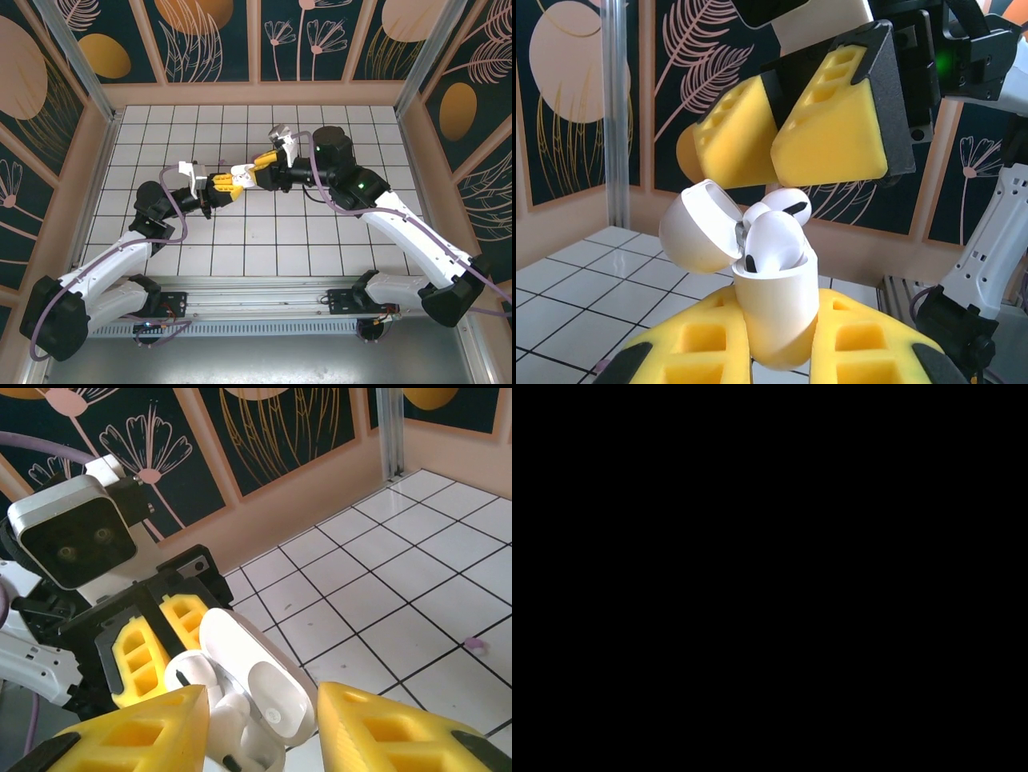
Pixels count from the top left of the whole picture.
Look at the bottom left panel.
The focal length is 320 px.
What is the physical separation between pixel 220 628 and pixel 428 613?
1.514 feet

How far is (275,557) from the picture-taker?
70.9cm

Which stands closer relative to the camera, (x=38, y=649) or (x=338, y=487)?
(x=38, y=649)

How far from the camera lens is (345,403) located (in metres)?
0.696

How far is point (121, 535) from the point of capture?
0.503 ft

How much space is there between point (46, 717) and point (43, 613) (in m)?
0.458

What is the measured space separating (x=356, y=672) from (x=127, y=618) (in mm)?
381

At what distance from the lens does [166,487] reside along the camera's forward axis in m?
0.649

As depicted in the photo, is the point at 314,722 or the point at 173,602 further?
the point at 173,602

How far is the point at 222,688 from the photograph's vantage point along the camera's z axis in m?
0.117

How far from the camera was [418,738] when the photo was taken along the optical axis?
2.50 inches

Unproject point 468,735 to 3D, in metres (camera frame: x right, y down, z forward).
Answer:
(0.041, 0.029, 0.061)

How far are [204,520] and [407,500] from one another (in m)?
0.454

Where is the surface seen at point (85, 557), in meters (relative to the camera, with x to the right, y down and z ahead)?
(-0.081, -0.012, 0.149)

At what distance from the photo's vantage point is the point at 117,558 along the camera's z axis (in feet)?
0.522

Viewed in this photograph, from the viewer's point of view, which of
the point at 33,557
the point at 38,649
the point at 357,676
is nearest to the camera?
the point at 33,557

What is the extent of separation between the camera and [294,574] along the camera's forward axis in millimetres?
651

